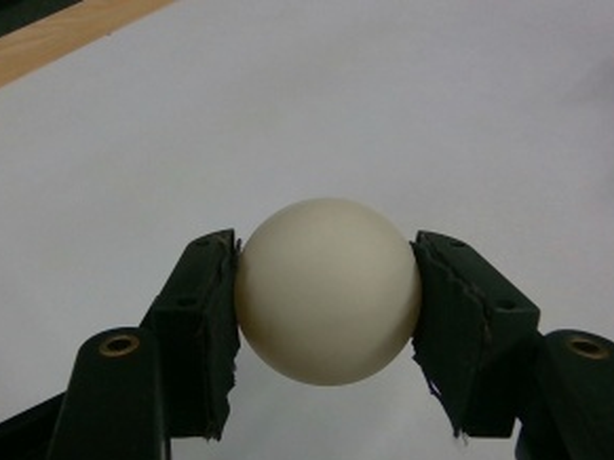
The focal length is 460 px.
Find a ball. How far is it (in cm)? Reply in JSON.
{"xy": [328, 273], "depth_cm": 7.6}
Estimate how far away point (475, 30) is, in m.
0.36
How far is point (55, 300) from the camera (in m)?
0.23
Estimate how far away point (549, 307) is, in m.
0.23
